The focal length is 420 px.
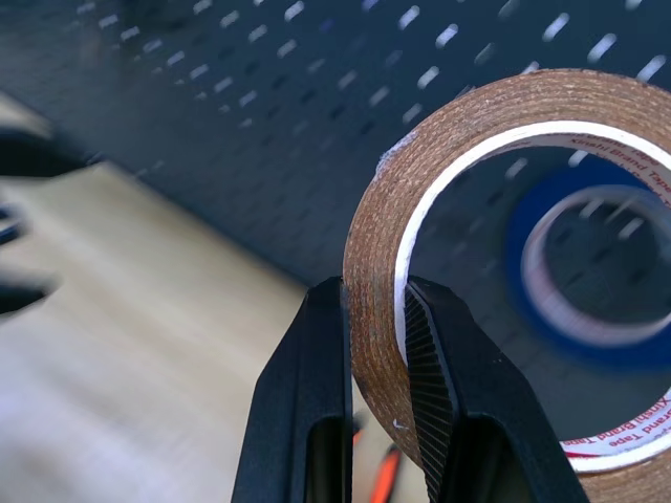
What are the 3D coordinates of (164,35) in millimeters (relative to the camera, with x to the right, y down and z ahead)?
(-120, -156, 297)

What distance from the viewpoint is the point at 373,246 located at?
0.10 m

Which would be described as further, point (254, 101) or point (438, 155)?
point (254, 101)

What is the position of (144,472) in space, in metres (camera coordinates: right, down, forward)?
(-0.123, 0.148, 0.273)

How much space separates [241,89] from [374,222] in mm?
229

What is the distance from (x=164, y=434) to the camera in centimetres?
29.3

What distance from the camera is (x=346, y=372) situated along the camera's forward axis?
6.4cm

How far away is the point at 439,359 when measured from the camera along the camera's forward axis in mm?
68

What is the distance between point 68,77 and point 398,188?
1.353 ft

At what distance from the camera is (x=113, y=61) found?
1.111ft

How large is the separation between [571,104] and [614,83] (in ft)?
0.04

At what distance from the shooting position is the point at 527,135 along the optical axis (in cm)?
10.1

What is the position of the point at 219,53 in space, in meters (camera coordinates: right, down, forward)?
(-0.075, -0.136, 0.284)

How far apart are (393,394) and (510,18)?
0.594 ft

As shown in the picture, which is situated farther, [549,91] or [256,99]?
[256,99]

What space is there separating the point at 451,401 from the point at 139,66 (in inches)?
14.04

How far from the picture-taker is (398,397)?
0.315ft

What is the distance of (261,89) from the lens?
28.4 centimetres

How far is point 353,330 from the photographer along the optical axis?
0.10 meters

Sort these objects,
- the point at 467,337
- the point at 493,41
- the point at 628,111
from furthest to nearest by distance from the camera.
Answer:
the point at 493,41
the point at 628,111
the point at 467,337

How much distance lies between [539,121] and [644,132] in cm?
2.5

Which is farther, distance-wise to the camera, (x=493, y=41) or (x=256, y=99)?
(x=256, y=99)

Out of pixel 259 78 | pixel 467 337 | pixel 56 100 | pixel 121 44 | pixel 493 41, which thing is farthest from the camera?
pixel 56 100
